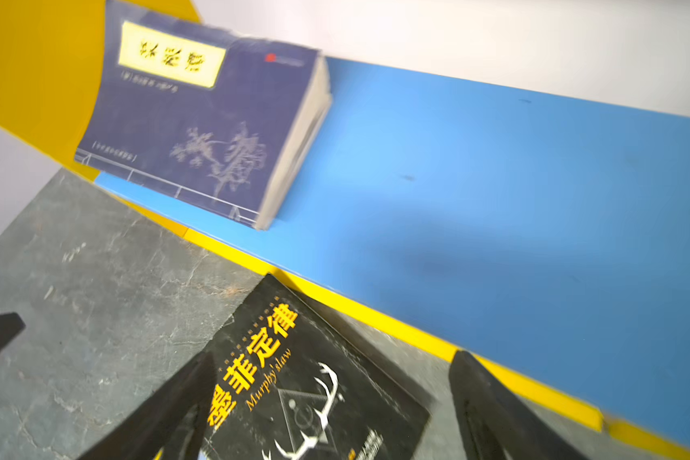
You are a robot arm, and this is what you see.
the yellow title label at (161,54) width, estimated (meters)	0.032
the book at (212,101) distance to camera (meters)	0.210
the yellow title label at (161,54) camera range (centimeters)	22.5
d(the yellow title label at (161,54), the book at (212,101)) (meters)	0.066
